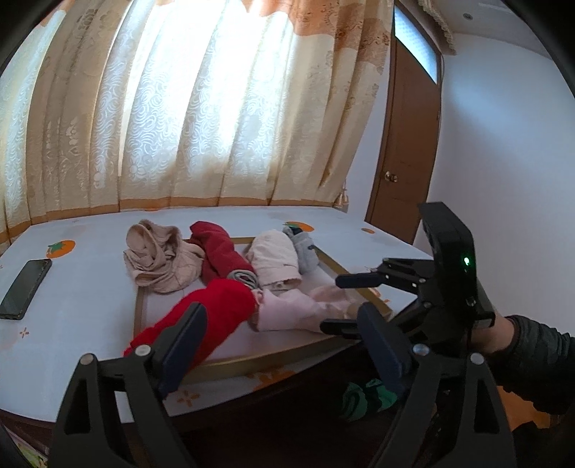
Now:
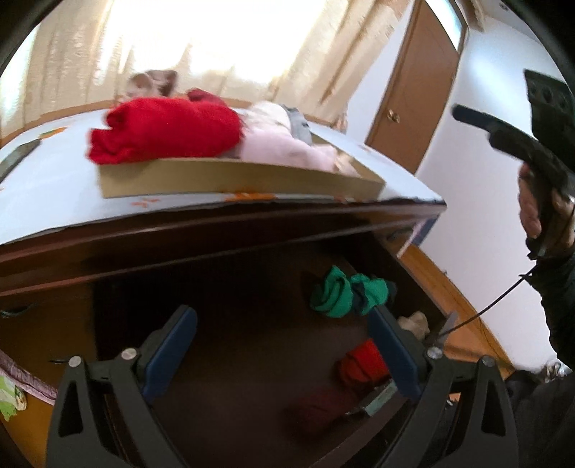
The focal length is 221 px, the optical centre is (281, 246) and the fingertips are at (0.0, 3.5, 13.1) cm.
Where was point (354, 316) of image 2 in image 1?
[371, 415]
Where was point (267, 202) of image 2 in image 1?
[287, 376]
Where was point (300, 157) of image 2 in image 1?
[310, 318]
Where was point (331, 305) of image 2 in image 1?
[350, 413]
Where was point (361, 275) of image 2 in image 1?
[375, 381]
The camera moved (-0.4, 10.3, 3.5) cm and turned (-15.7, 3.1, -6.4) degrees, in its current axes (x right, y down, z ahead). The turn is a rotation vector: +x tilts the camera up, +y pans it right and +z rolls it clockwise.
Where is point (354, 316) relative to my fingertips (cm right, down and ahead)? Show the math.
Match in image 1: (371, 415)
Lens distortion: too large to triangulate
Depth by eye ≈ 28.8 cm
Right of the camera ≈ 10.3 cm
Down from the camera ≈ 9.9 cm
Offset = (right, down, depth) - fingertips = (10.3, 9.9, 28.8) - (0.0, 3.5, 13.1) = (10.3, 6.4, 15.7) cm
Would the fingertips close on that exact spot? no
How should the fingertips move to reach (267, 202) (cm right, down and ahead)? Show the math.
Match in image 1: (287, 376)
Lens distortion: too large to triangulate
Depth by eye ≈ 17.3 cm
Right of the camera = (x - centre x) · depth / focal length = (267 - 281) · 17.3 / 221 = -1.1 cm
Down from the camera = (y - centre y) · depth / focal length = (202 - 246) · 17.3 / 221 = -3.4 cm
Offset = (right, down, depth) - fingertips = (-1.1, -3.4, 17.3) - (0.0, 3.5, 13.1) = (-1.1, -6.9, 4.2) cm
Would the fingertips close on that exact spot? no
